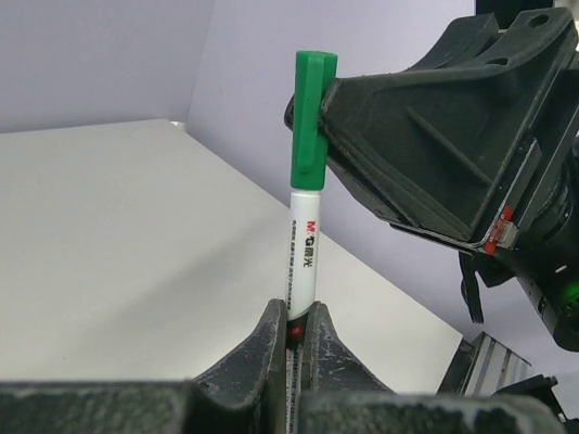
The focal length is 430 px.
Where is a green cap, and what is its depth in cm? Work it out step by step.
Location: (317, 65)
Edge pixels: (309, 189), (317, 51)
Span in pixels = sqrt((317 - 309)**2 + (189 - 51)**2) = 138 px
True span ~ 4.0 cm
Distance from the camera = focal length * true span / span in pixels = 430 * 4.0 / 138 = 12.5 cm
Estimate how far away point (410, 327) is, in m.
0.657
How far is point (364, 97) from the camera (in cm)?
13.3
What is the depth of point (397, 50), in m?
0.631
